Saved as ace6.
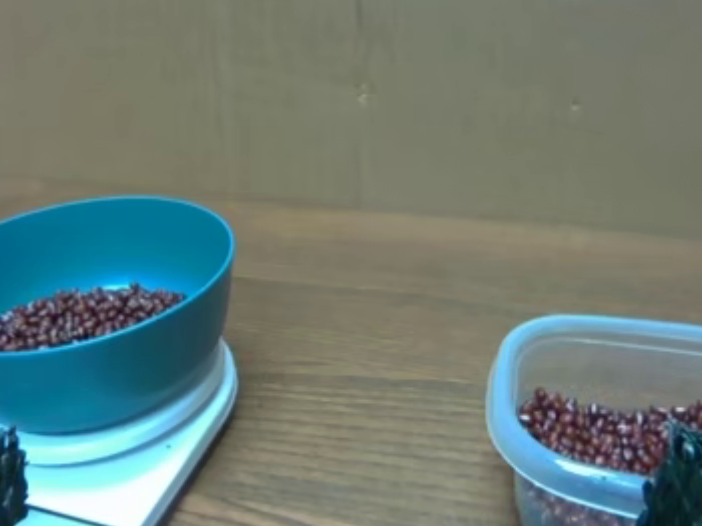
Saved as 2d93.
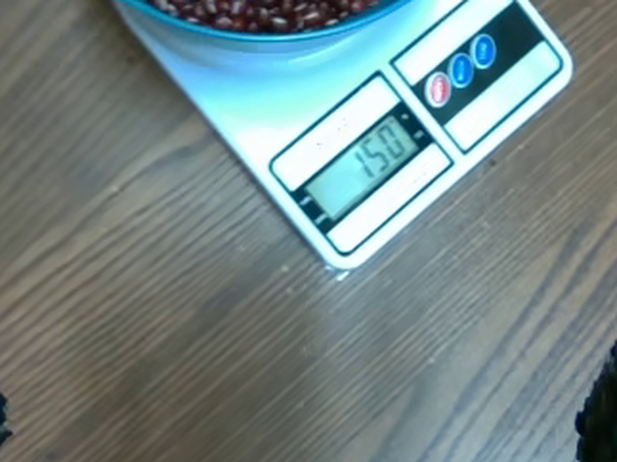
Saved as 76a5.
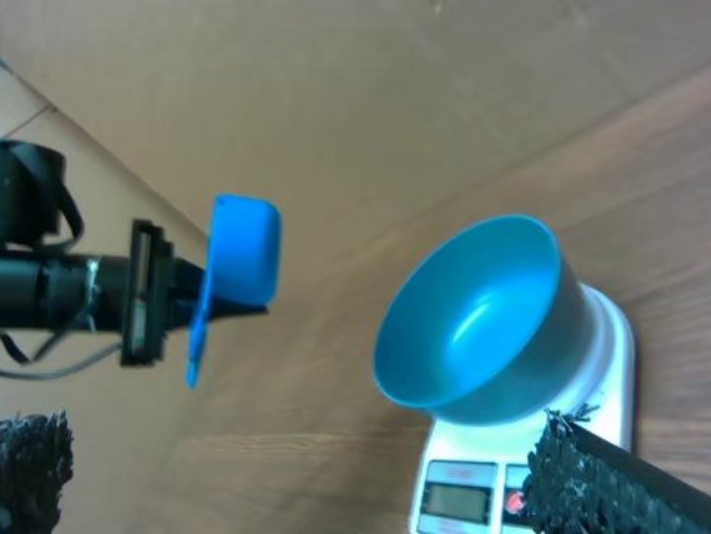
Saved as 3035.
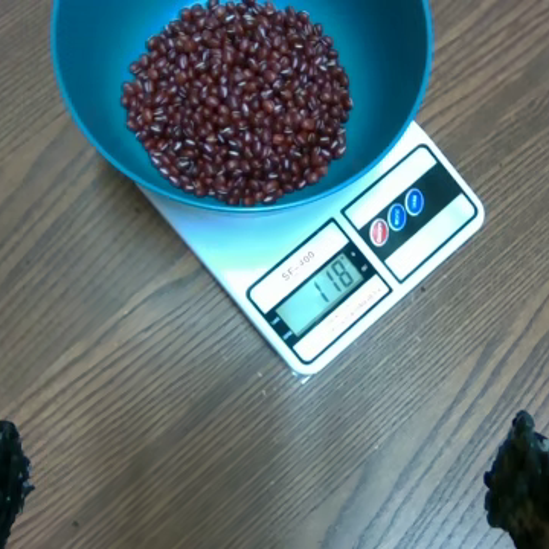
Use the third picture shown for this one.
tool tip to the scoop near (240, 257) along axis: 9.2 inches.
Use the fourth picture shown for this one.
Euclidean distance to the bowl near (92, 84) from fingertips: 8.2 inches.
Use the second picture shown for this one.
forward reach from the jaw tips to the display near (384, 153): 7.3 inches.
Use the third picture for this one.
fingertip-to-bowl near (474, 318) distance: 14.0 inches.
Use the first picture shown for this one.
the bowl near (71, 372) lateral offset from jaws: Left: 4.6 inches.
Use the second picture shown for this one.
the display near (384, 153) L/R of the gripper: Right.
